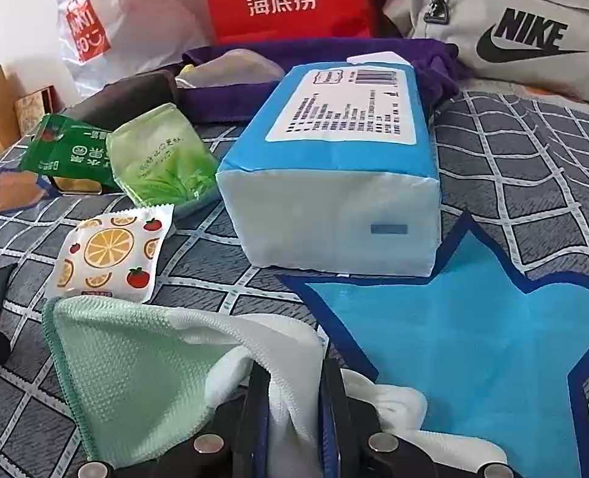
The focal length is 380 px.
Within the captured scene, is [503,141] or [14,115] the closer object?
[503,141]

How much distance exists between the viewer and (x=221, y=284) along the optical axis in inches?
6.79

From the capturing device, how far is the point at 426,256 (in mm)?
154

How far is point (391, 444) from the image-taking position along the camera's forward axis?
7.1cm

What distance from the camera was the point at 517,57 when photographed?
13.93 inches

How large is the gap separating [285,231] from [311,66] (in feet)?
0.484

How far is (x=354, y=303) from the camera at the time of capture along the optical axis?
0.154 metres

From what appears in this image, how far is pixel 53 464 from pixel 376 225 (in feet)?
0.548

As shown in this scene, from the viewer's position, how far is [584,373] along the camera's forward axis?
0.345ft

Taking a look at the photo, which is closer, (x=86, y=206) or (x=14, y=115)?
(x=86, y=206)

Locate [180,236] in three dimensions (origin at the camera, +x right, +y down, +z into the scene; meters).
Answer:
(-0.064, -0.002, 0.208)

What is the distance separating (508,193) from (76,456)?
0.261 m

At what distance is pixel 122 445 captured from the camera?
10.7 cm

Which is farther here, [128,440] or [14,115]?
[14,115]

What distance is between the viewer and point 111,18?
0.415 metres

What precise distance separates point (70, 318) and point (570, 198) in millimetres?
256

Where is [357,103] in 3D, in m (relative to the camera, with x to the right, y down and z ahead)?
(0.031, -0.069, 0.180)
